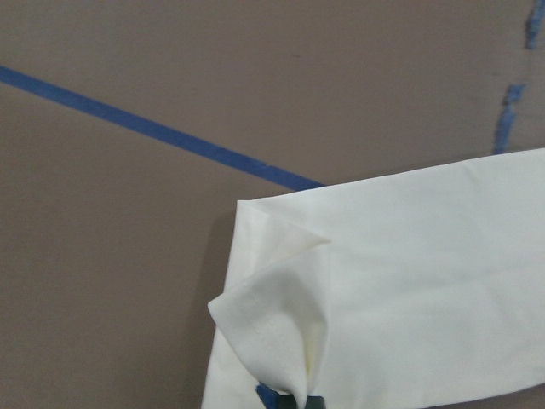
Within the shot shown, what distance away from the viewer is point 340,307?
0.232 metres

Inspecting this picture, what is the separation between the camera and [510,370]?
9.19 inches

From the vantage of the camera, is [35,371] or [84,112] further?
[84,112]

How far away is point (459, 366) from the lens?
23.2 cm

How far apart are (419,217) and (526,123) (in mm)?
105

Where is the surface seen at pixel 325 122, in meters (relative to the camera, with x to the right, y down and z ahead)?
(0.035, -0.056, 0.264)

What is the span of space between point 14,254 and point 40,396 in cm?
8.4

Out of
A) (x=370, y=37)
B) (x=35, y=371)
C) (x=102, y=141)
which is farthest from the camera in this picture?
(x=370, y=37)

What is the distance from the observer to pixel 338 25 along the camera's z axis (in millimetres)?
279

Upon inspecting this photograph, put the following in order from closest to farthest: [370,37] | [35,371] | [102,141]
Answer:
1. [35,371]
2. [102,141]
3. [370,37]

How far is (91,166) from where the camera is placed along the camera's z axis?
9.91 inches

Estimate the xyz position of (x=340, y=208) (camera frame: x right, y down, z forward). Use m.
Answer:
(0.042, 0.001, 0.247)

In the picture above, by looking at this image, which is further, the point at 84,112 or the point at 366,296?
the point at 84,112

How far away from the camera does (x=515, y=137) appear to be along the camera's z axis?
0.876 feet

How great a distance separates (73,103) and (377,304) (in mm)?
231

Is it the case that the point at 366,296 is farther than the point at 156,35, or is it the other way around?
the point at 156,35

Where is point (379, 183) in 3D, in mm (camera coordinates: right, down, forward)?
(68, -15, 253)

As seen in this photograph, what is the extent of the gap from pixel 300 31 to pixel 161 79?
0.102 metres

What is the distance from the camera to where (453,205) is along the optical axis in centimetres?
25.2

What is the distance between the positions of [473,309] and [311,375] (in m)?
0.136

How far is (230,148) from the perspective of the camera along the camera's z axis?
25.8cm

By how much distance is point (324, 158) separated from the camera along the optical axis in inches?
10.21

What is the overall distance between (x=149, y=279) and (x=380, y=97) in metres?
0.191
